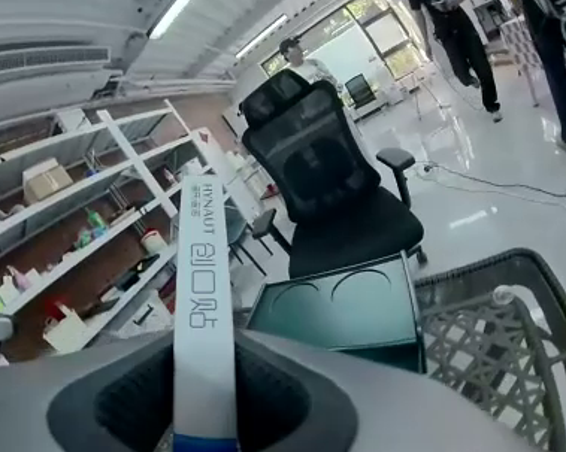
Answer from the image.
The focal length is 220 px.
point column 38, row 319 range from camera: 37.2 in
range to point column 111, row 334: 43.0 in
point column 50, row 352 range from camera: 32.5 in
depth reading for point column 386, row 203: 37.6 in
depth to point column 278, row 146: 42.5 in
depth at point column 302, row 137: 41.3 in
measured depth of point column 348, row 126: 39.7 in
